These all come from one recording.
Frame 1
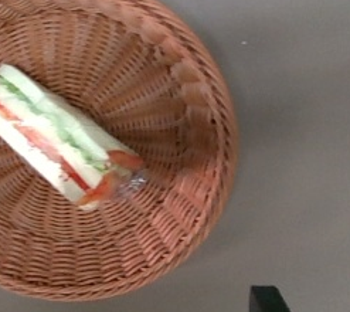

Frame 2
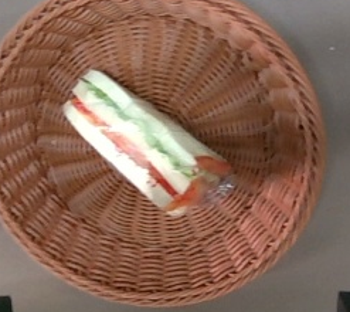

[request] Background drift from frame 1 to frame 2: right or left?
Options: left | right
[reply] right
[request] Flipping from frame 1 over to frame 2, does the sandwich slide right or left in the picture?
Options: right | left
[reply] right
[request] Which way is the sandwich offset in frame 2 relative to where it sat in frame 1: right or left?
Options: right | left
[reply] right
